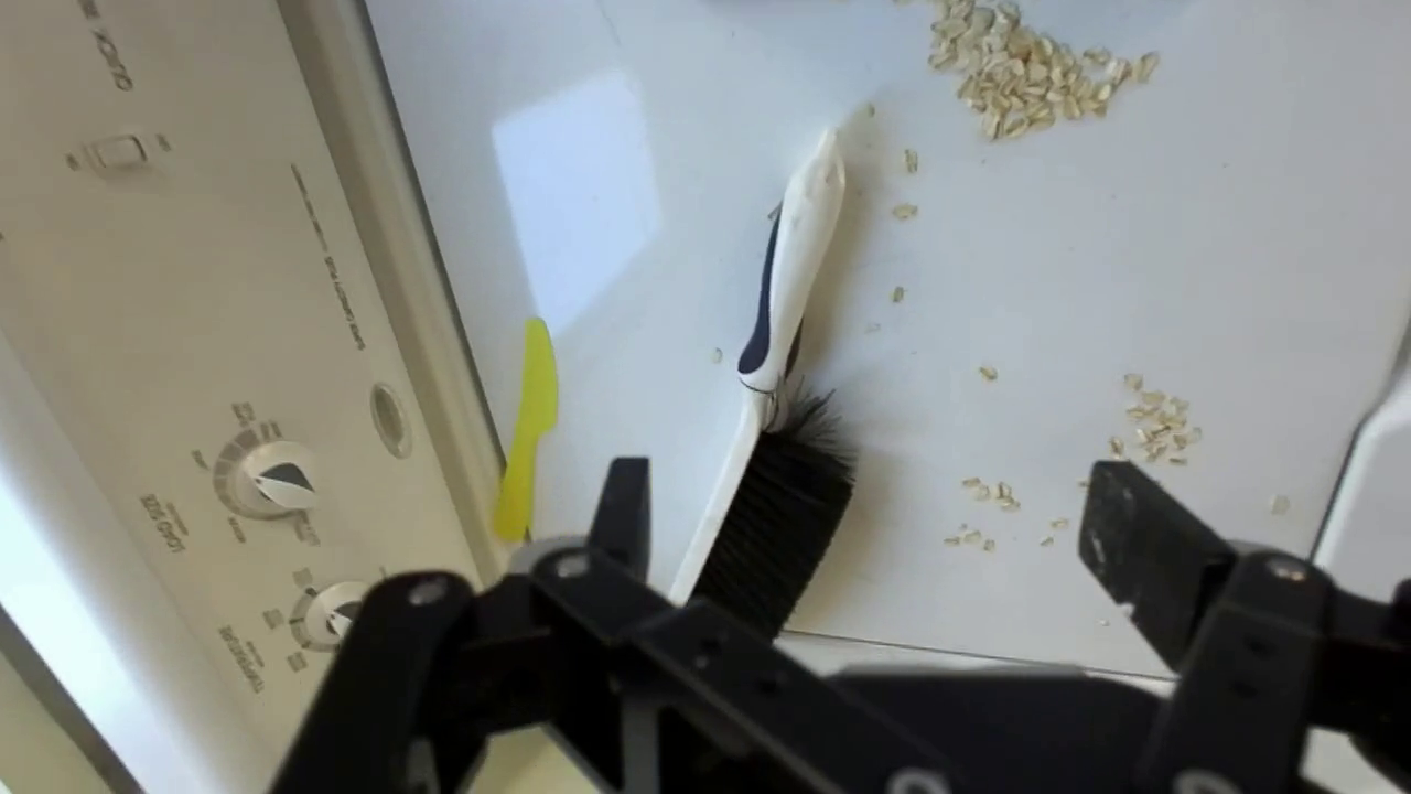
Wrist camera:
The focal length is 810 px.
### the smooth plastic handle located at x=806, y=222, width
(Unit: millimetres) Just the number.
23

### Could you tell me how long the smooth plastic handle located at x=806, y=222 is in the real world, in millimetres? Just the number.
121

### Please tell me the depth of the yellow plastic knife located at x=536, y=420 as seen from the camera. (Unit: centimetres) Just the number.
47.0

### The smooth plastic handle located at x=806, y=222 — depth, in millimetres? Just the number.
333

